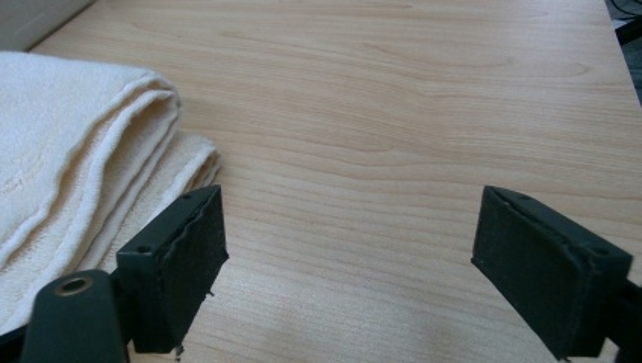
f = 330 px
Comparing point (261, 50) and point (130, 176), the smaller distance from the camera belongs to point (130, 176).
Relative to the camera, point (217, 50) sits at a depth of 247 millimeters.
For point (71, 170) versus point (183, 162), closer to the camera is point (71, 170).
